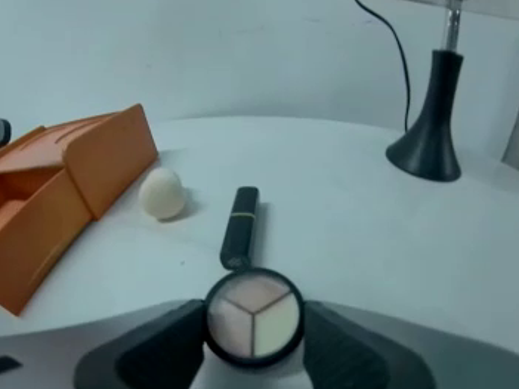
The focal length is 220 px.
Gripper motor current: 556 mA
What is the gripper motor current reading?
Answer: The gripper motor current is 556 mA.
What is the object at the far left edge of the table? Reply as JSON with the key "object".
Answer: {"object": "orange box"}
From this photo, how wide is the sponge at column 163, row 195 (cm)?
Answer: Around 4.3 centimeters across.
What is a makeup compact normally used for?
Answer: Holding and applying makeup
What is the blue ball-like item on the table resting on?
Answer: It's white, not blue; the table.
